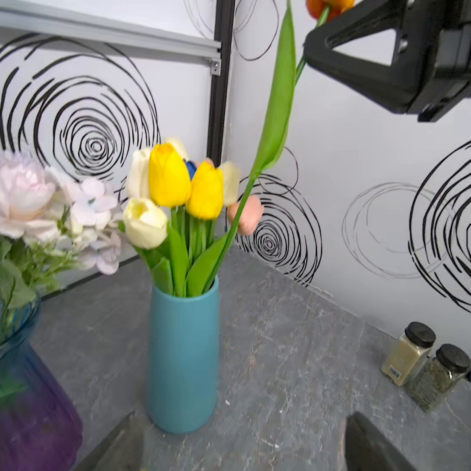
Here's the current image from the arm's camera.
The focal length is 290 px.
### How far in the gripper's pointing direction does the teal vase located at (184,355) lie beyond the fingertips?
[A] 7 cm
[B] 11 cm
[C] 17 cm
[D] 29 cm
[C] 17 cm

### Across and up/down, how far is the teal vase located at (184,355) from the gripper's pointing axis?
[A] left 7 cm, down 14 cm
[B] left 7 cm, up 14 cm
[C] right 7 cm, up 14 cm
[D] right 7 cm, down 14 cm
[A] left 7 cm, down 14 cm

